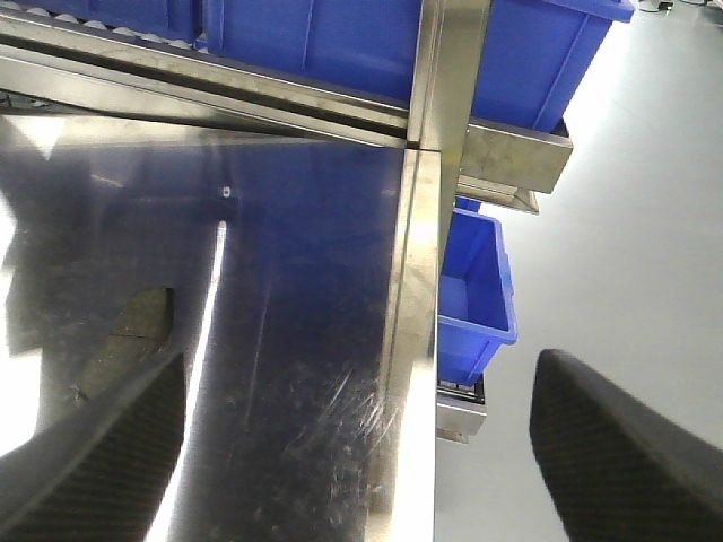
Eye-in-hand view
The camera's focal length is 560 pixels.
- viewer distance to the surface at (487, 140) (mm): 667
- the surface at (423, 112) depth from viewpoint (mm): 606
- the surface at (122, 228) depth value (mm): 494
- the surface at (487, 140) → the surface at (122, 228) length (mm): 414
